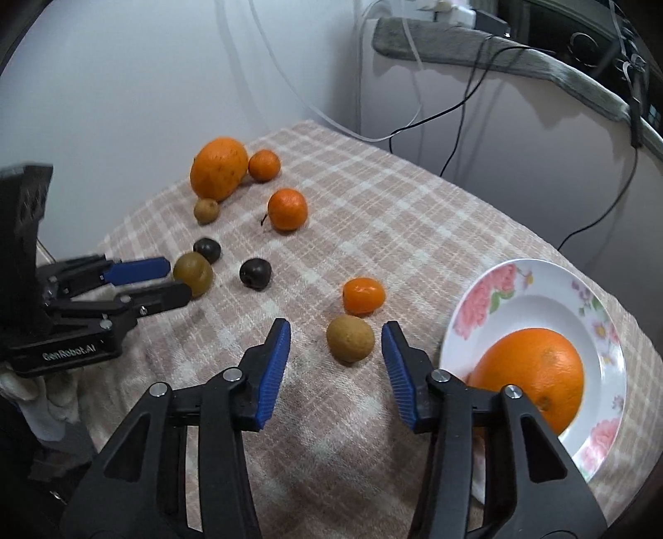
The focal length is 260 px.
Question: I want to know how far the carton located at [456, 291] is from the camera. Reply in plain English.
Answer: I can't tell, because I don't see any carton.

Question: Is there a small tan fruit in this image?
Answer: yes

